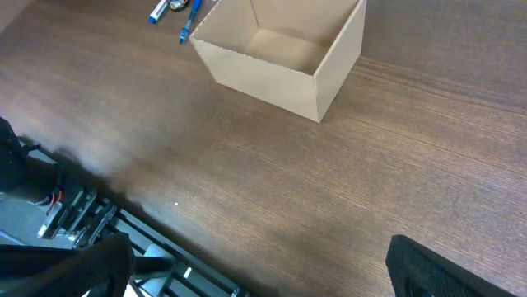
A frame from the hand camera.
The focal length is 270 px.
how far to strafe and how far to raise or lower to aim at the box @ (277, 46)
About 2.4 cm to the right and 3.9 cm up.
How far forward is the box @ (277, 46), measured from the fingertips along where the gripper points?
Roughly 41.2 cm ahead of the tips.
